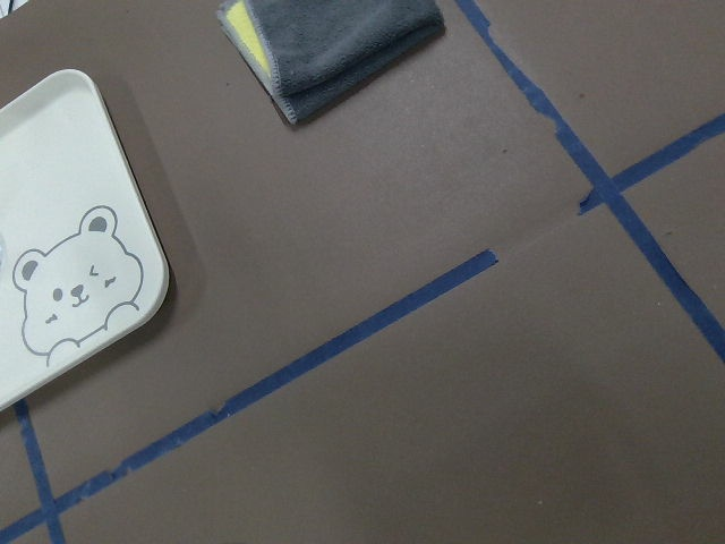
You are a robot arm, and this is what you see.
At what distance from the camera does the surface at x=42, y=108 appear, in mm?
About 416 millimetres

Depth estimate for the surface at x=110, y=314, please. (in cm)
About 35.6 centimetres

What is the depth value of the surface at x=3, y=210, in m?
About 0.403 metres

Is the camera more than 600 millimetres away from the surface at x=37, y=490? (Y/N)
N

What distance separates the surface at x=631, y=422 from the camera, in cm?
About 26.7 centimetres

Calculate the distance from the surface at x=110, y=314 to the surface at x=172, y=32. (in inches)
About 8.7 inches

